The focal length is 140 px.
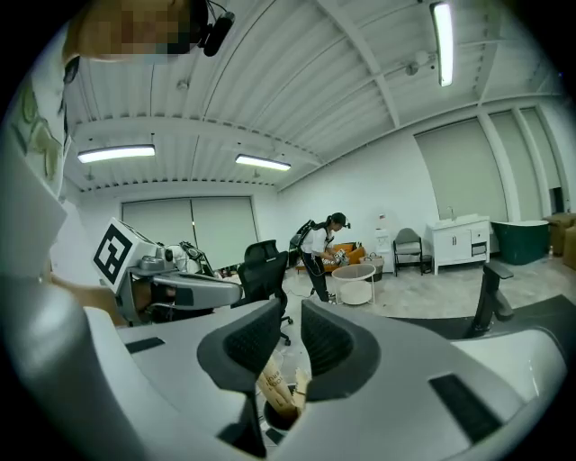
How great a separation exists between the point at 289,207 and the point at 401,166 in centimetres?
344.6

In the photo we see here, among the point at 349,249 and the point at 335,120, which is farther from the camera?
the point at 349,249

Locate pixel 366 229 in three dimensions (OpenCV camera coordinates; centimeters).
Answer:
(180.8, -10.3, 300.5)

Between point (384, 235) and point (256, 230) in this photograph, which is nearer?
point (384, 235)

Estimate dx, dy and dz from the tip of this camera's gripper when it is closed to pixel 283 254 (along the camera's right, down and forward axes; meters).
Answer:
(-0.058, 0.150, 1.208)

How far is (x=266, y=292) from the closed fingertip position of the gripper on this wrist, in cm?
129.1

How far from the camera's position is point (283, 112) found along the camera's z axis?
1.763 metres

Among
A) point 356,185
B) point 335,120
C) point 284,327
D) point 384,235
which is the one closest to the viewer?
point 284,327

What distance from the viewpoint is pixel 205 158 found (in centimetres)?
236.1

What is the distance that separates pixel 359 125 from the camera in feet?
7.291

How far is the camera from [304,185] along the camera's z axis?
4.091m

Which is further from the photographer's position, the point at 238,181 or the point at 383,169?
the point at 238,181

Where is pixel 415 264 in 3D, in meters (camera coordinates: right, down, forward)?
(2.644, 0.653, 2.268)

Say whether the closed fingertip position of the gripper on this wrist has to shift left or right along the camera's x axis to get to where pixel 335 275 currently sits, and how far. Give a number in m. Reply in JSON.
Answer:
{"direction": "right", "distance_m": 0.682}

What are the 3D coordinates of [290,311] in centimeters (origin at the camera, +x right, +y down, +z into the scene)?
(-0.7, 127.5, 204.3)

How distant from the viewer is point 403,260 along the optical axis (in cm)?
244.1

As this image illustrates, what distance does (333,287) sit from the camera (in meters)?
2.551

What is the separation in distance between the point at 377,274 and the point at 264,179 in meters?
3.996

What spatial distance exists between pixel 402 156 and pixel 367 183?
3.231ft

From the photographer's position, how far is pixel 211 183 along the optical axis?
3388 millimetres

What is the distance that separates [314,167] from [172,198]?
12.943 ft

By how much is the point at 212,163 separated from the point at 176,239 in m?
2.126

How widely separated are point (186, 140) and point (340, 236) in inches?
155.75

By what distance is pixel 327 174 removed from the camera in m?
3.531

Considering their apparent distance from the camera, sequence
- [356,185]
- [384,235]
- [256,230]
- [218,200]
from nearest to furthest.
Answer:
1. [384,235]
2. [356,185]
3. [218,200]
4. [256,230]

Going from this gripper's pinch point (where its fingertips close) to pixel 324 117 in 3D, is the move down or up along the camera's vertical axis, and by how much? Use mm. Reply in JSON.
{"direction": "up", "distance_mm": 2106}

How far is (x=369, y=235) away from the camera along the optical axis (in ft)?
9.764
